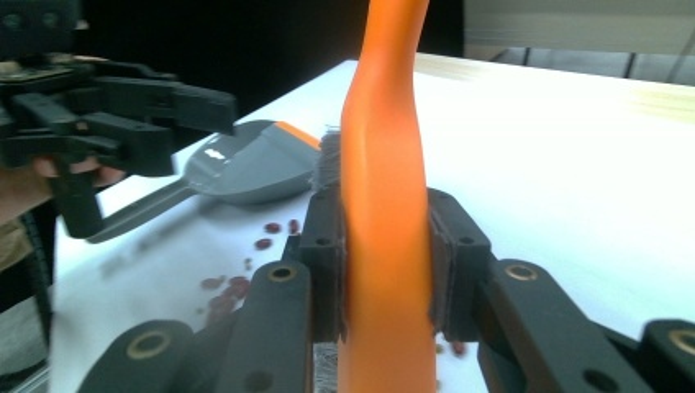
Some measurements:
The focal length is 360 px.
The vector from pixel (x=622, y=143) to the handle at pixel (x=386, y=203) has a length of 30.3 centimeters.
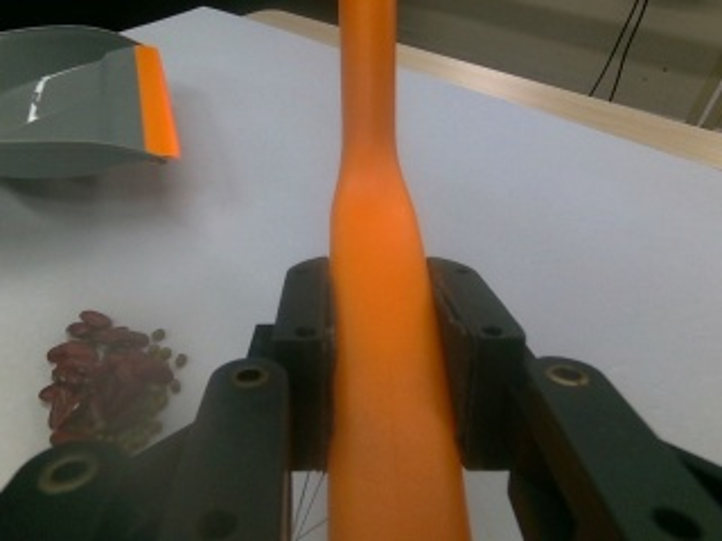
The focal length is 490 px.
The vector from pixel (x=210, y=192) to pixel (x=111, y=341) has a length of 11.7 centimeters.
